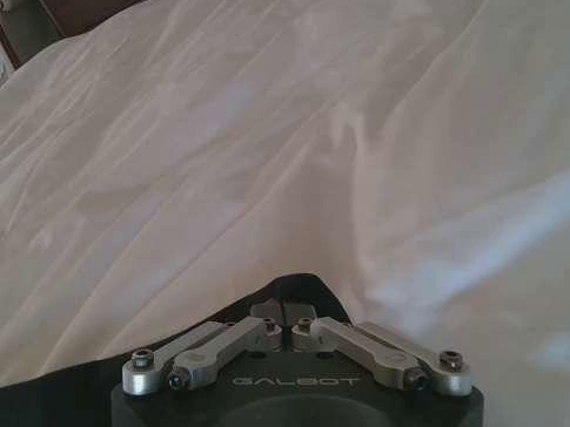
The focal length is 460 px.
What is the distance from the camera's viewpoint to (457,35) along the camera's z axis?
406 millimetres

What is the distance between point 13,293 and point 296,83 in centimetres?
34.1

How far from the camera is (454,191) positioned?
0.904ft

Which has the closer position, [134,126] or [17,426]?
[17,426]

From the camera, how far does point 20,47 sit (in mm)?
2644

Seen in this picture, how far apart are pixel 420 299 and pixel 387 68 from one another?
0.251m

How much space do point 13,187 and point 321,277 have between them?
469mm

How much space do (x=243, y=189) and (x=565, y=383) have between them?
25.4 cm

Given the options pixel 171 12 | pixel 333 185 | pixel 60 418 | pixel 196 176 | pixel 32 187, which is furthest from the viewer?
pixel 171 12

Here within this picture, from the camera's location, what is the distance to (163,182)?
437mm

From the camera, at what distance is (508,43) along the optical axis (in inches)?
13.92

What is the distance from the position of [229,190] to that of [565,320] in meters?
0.254

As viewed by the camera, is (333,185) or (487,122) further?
(333,185)

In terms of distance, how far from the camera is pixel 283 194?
1.159 feet

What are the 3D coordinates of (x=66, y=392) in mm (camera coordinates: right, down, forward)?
(-132, 108, 271)

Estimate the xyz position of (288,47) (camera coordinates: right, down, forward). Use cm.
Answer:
(0.4, -20.7, 57.0)

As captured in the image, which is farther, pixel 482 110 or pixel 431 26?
pixel 431 26

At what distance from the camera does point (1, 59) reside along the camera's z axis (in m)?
2.676

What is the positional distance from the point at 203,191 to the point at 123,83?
0.445m

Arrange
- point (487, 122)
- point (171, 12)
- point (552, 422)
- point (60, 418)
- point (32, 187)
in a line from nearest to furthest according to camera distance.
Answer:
point (552, 422) < point (60, 418) < point (487, 122) < point (32, 187) < point (171, 12)

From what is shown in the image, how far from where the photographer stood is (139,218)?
0.404 meters

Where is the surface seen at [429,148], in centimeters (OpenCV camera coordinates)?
(9.5, -4.3, 30.8)

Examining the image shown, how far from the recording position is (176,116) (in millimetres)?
530
